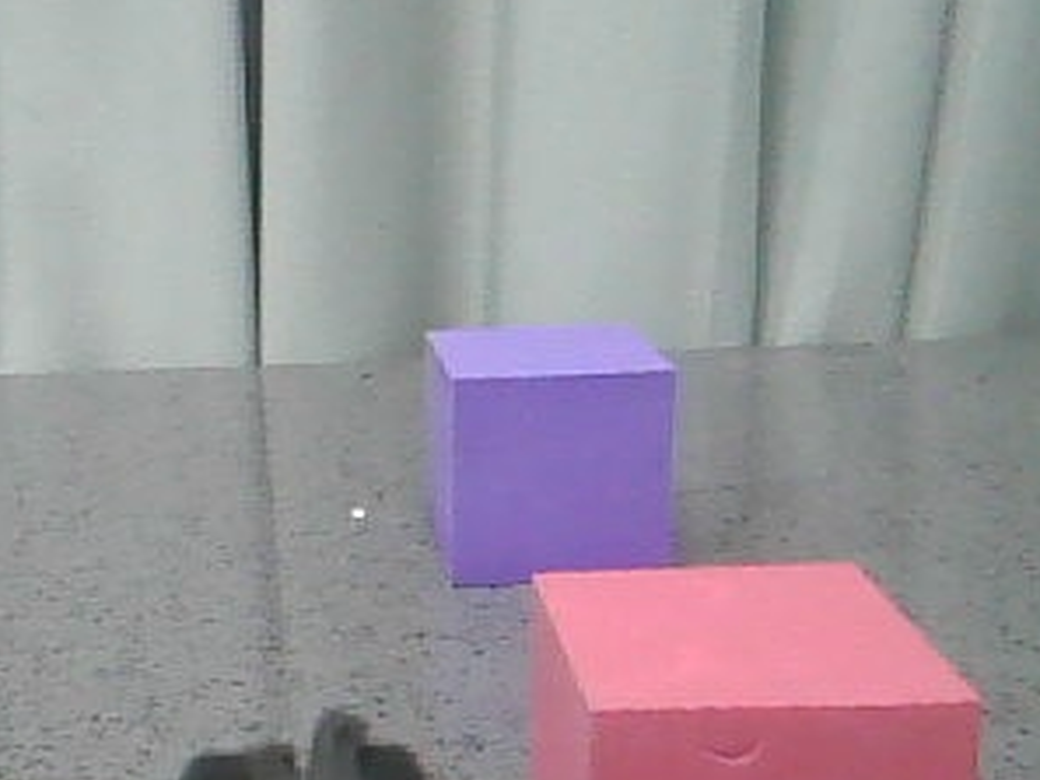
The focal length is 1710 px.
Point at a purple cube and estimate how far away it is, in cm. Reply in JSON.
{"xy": [548, 417], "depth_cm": 46.0}
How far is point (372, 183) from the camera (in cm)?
71.2
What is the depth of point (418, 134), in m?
0.713
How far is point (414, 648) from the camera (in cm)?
43.4
